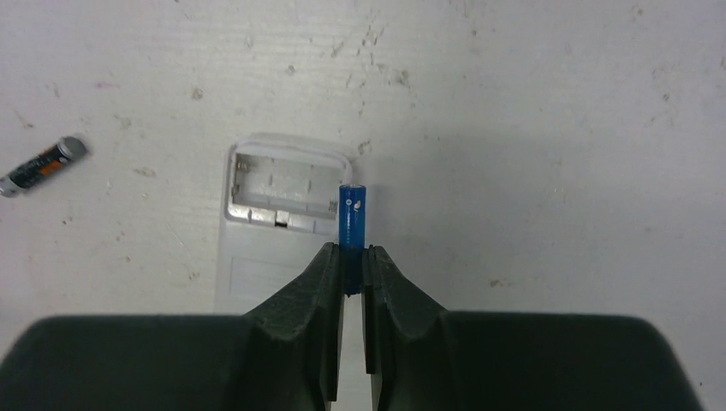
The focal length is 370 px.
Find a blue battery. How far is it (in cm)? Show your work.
Pixel: (351, 230)
Opposite edges: (352, 185), (352, 294)
Span in pixels = 294 - 185 = 109 px
Actual span ≈ 4.2 cm
Depth = focal length × actual span / span in pixels = 370 × 4.2 / 109 = 14.3 cm
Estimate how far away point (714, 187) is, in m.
0.164
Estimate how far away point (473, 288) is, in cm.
17.9
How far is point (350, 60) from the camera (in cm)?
15.8
